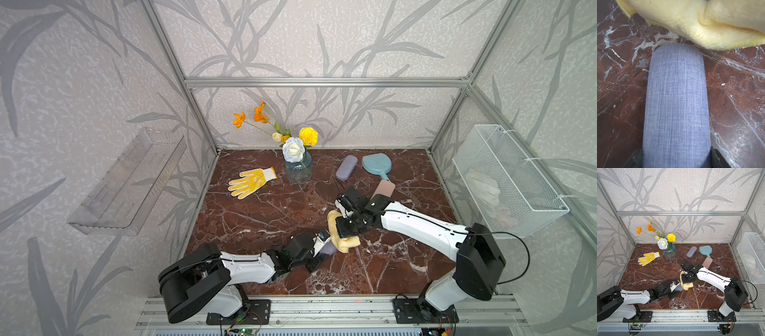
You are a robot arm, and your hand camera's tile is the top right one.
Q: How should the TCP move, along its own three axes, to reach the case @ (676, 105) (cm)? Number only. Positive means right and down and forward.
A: [0.0, -3.6, 1.8]
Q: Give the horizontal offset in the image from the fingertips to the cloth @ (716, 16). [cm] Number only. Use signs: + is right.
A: 2.9
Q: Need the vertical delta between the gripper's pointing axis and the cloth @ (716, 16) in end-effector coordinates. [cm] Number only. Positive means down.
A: -9.8
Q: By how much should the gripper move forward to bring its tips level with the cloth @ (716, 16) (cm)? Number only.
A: 3.5
